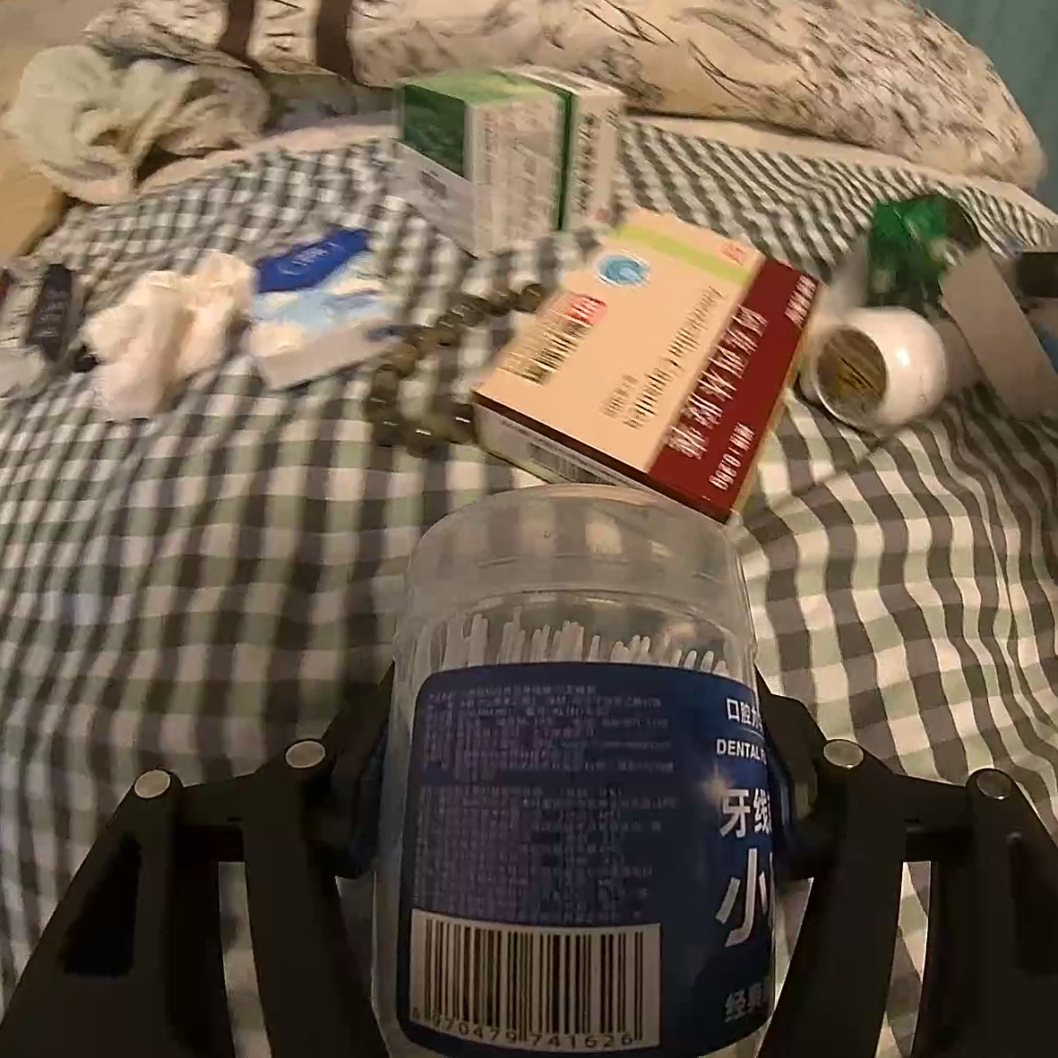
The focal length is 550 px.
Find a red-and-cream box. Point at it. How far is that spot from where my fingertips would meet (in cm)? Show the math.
Where the fingertips would meet: at (571, 649), depth: about 13.1 cm
Red-and-cream box: at (649, 372), depth: about 14.2 cm
Forward = object depth - fingertip depth = 14.2 - 13.1 = 1.1 cm
Right of the fingertips: about 2.1 cm
Down from the fingertips: about -7.0 cm
Straight-line distance = sqrt(forward^2 + right^2 + down^2) = sqrt(1.1^2 + 2.1^2 + (-7.0)^2) = 7.4 cm
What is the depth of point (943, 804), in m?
0.061
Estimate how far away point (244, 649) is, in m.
0.120
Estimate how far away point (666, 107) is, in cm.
40.3
